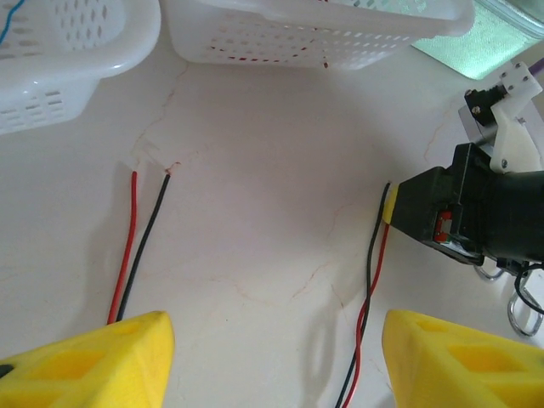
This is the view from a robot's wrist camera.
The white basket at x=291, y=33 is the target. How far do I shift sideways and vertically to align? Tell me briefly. Translate 1.0 centimeters right and 7.8 centimeters up.
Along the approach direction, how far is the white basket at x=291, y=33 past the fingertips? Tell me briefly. That'd be 18.8 centimeters.
